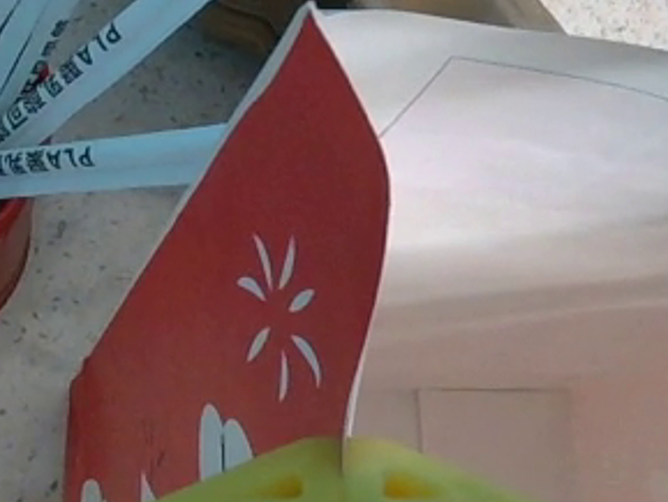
the point at 232,8 vs the point at 329,274, which is further away
(A) the point at 329,274
(B) the point at 232,8
B
need distance the point at 236,357 to the point at 606,426
(A) 235 millimetres
(B) 425 millimetres
A
Judging from the image, how far is the point at 329,274 from the point at 666,447?
(A) 160 millimetres
(B) 239 millimetres
(C) 107 millimetres
B
